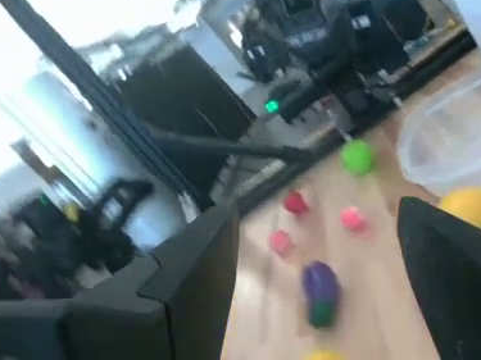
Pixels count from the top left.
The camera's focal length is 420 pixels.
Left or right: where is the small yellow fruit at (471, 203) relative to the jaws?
right
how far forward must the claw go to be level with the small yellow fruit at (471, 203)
205 mm
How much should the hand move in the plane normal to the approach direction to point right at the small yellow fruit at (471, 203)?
145 mm right, then 111 mm down
